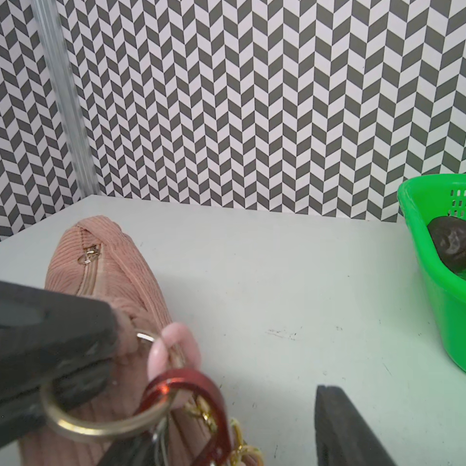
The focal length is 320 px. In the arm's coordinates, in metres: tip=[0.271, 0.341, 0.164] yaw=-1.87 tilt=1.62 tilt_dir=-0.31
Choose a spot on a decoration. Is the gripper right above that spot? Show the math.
Decoration: at (204, 396)
Where the gripper would land: (217, 401)
Gap right in the image ≈ -0.003 m
Gap up in the image ≈ -0.003 m
Image right, in the arm's axes = (cos(yaw), sin(yaw)) = (cos(-1.87), sin(-1.87)) = (-0.295, -0.956)
Image up, in the arm's axes = (-sin(yaw), cos(yaw)) = (0.956, -0.295)
Move = gap right × image right + gap up × image up = -0.003 × (-0.295, -0.956) + (-0.003) × (0.956, -0.295) = (-0.002, 0.004) m
Target = tip + move = (0.271, 0.341) + (-0.002, 0.004) = (0.269, 0.345) m
Length of the move = √((-0.002)² + 0.004²) = 0.004 m
Lined up (within 0.02 m)? 0.004 < 0.02, so yes
